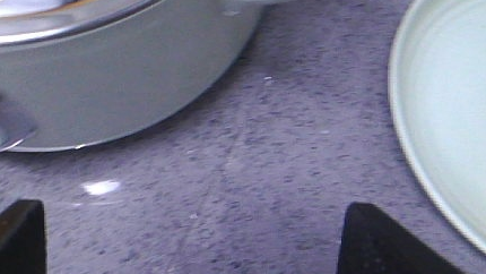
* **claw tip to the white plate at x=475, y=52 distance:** 0.28 metres
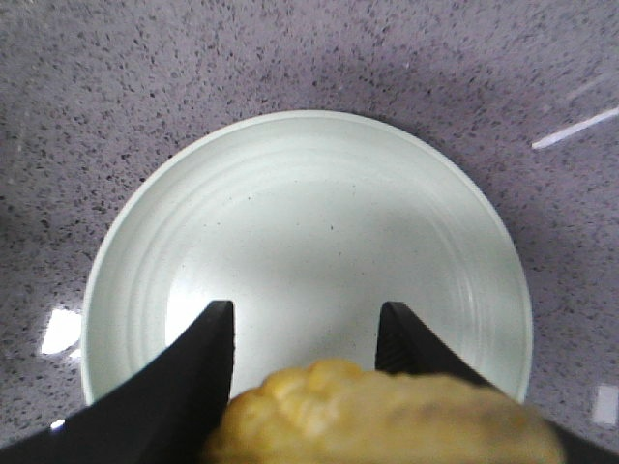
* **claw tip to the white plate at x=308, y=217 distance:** 0.13 metres
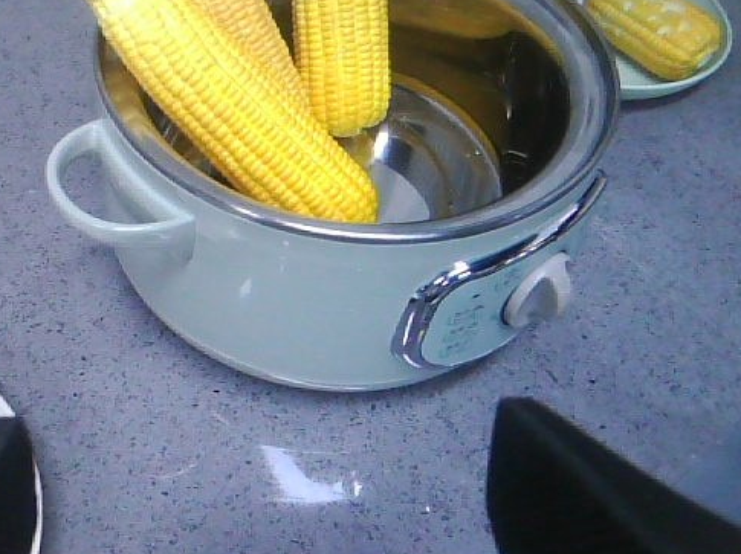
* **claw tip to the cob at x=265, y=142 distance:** 0.24 metres
